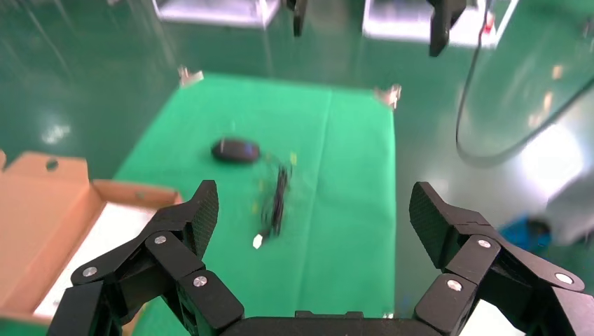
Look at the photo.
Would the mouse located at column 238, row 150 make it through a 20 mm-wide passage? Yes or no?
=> no
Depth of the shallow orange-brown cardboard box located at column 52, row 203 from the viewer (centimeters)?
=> 53.4 cm, roughly.
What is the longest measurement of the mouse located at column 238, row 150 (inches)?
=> around 4.1 in
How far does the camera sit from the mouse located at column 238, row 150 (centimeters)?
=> The camera is 64.8 cm from the mouse located at column 238, row 150.
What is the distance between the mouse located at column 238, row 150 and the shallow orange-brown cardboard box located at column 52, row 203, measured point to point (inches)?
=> About 13.5 in apart.
